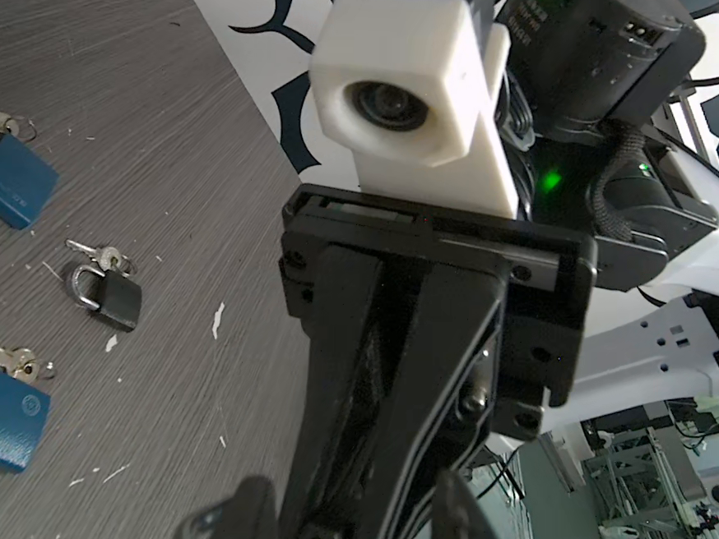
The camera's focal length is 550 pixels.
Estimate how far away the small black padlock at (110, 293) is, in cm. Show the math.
Physical size ≈ 4.9 cm
Edges: (74, 269), (139, 314)
Size in pixels = √((139 - 74)² + (314 - 269)²) = 79 px
Distance = focal length · physical size / size in pixels = 550 · 4.9 / 79 = 34.1 cm
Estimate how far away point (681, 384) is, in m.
0.412
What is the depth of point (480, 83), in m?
0.122
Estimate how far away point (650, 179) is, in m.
0.272
